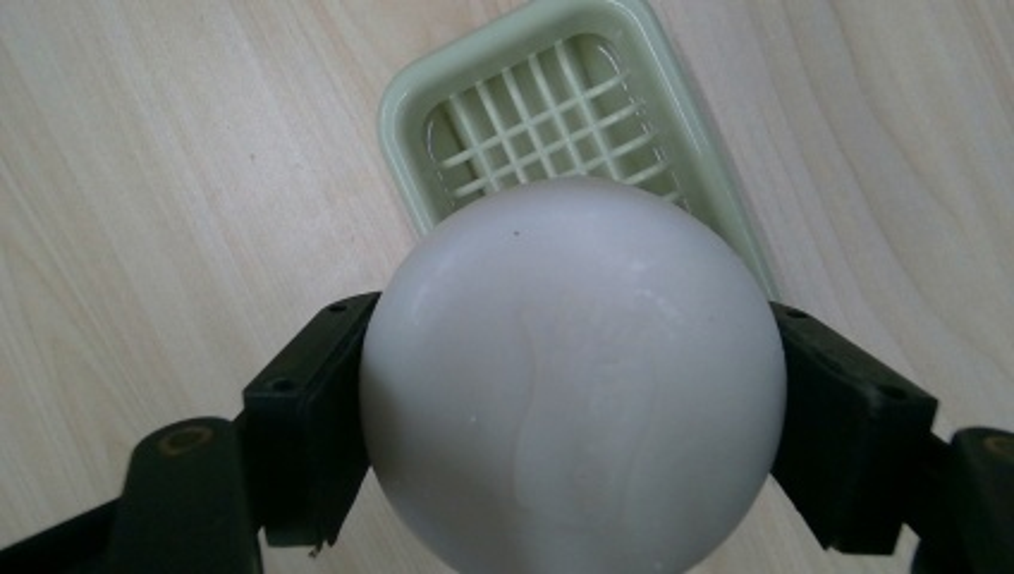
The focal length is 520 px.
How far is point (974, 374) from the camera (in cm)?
17.3
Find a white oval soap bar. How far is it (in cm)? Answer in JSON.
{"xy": [572, 388], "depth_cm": 6.6}
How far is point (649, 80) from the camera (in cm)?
14.3
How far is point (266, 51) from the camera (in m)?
0.180
